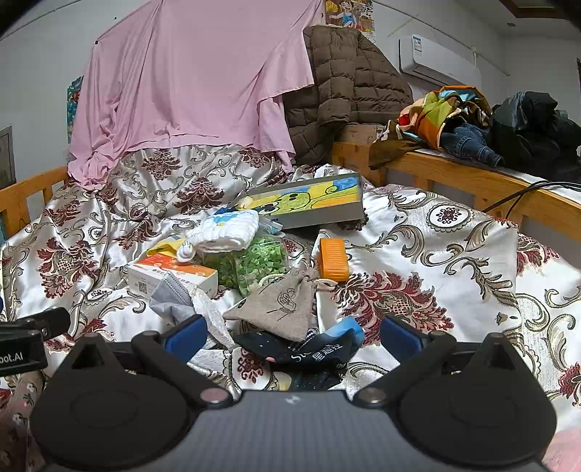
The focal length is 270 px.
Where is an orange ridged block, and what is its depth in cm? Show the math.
Position in the image: (332, 260)
Edge pixels: (319, 260), (346, 260)
Apparent size = 346 - 319 = 27 px
Actual size ~ 4.3 cm
Depth = focal length * actual size / apparent size = 270 * 4.3 / 27 = 43.0 cm
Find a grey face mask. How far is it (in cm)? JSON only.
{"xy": [171, 298], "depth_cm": 26.4}
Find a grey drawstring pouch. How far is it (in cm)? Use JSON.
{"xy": [280, 305], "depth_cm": 31.4}
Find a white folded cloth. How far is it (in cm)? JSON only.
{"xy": [225, 229], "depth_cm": 39.0}
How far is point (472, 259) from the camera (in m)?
0.300
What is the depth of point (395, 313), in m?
0.319
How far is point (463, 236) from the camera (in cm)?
35.4
